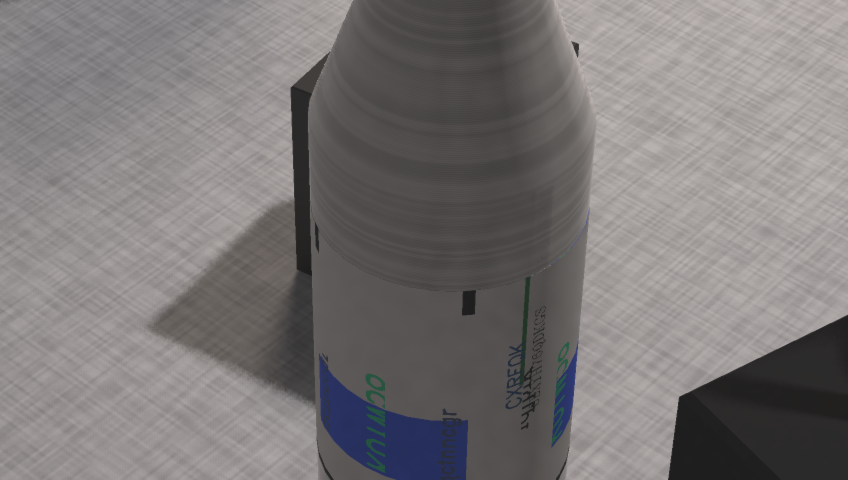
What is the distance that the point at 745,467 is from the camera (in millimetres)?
489

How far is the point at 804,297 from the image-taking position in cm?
60.9

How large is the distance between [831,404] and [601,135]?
0.183 meters

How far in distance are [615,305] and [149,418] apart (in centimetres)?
13.5

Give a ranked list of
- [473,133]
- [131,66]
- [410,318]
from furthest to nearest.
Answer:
[131,66] > [410,318] > [473,133]

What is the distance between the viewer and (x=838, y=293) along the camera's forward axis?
61.1cm

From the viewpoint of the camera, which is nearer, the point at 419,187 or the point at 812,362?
the point at 419,187

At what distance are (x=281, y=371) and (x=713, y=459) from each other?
0.136 metres

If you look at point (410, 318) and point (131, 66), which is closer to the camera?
point (410, 318)

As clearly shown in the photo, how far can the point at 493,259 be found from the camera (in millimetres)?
436

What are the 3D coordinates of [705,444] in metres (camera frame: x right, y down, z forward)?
(0.065, 0.048, 0.500)

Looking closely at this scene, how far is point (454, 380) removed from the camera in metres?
0.457

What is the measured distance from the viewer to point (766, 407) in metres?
0.498

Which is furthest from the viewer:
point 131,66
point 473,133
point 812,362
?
point 131,66

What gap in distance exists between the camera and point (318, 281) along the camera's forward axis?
46.5 centimetres

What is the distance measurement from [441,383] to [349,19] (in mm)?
82

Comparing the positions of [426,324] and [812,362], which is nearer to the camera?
[426,324]

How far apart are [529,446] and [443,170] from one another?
0.281 ft

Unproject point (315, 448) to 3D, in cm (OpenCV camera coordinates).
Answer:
(-2.8, 5.5, 56.3)

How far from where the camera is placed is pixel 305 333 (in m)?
0.595

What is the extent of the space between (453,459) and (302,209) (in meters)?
0.142

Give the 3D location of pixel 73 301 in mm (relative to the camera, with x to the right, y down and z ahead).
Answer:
(-98, 17, 604)

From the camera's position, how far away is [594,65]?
689 millimetres
